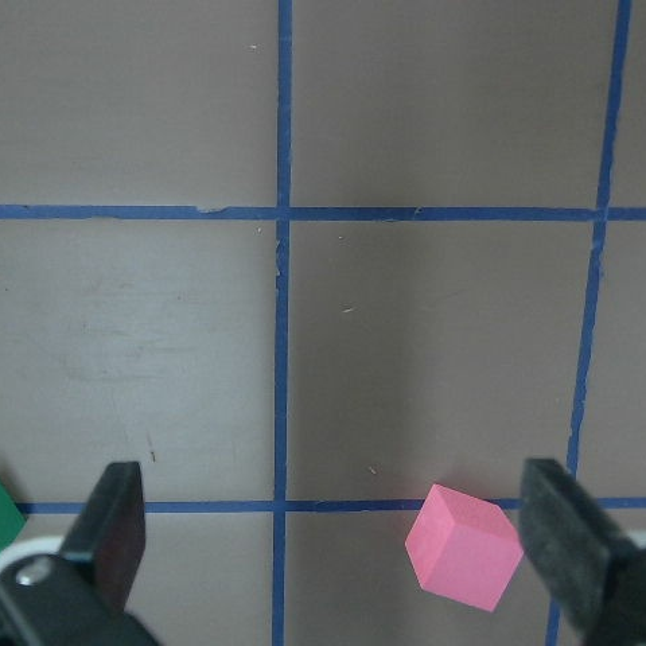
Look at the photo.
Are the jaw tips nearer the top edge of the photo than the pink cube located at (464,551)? yes
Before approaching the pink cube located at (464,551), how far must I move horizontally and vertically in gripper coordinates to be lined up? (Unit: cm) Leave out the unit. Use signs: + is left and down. -11.2, 18.6
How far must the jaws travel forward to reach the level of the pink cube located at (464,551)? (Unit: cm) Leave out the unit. 26.6
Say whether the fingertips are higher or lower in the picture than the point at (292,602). higher
